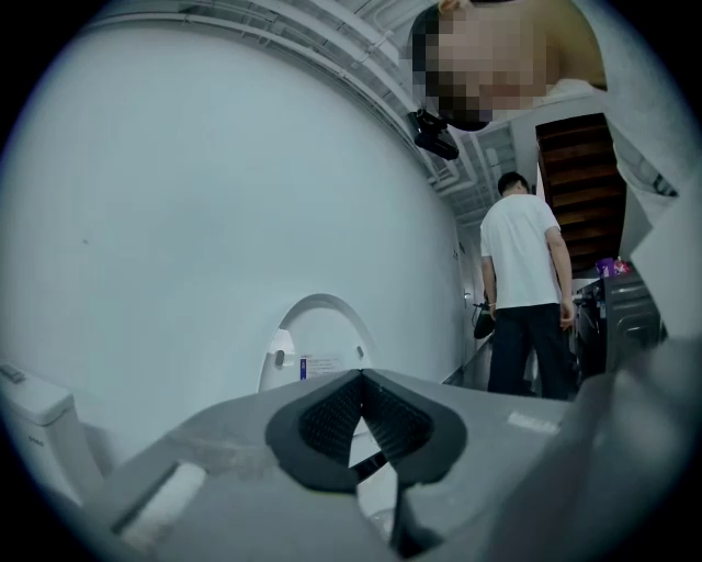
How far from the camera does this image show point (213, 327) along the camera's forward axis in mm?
319

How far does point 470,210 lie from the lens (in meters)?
2.315

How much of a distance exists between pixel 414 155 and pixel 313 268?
6.230 feet

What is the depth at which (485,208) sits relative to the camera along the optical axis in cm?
214.2

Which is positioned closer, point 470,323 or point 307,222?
point 307,222

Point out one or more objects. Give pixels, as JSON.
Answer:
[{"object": "white shirt", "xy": [524, 287]}]

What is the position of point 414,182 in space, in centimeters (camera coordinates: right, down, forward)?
(55.5, -95.6, 135.5)

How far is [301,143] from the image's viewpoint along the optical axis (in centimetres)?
56.8

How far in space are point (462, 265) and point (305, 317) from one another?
240.5 cm

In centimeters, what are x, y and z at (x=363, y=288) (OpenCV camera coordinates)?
(3.8, 1.4, 69.2)

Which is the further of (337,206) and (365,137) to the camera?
(365,137)

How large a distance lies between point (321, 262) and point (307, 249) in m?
0.067

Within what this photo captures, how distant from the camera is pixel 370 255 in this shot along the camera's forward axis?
75.6 cm

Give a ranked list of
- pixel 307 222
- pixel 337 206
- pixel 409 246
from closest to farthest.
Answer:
pixel 307 222 < pixel 337 206 < pixel 409 246

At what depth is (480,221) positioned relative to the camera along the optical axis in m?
2.425

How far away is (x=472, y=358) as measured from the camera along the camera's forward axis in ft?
7.112

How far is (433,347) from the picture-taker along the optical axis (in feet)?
3.700

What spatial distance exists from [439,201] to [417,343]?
1828 millimetres
